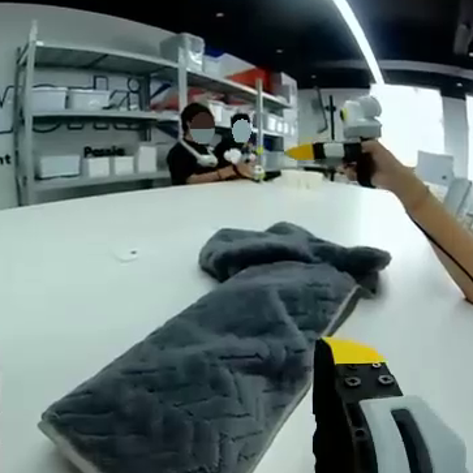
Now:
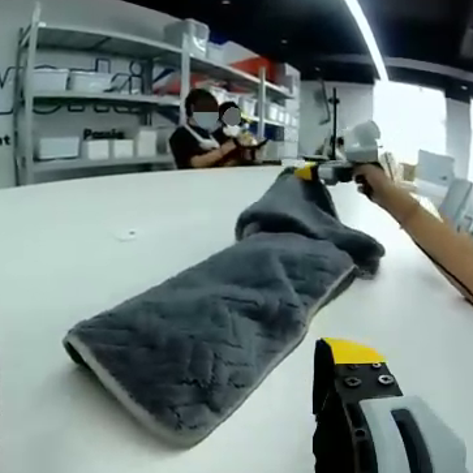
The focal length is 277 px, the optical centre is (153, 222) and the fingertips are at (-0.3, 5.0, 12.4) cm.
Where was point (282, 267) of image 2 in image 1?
[283, 306]
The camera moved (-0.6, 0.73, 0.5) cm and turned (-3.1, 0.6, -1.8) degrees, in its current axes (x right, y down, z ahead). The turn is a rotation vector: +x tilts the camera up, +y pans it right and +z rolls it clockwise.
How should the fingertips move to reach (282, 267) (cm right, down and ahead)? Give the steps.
Match in image 1: (283, 306)
Lens distortion: too large to triangulate
Estimated depth ~ 24.9 cm
Right of the camera ~ 12.7 cm
Down from the camera ~ 4.4 cm
From the fingertips = (right, down, depth) - fingertips = (12.7, 4.4, 24.9) - (-0.3, 5.0, 12.4) = (13.0, -0.6, 12.5) cm
Between the fingers? no
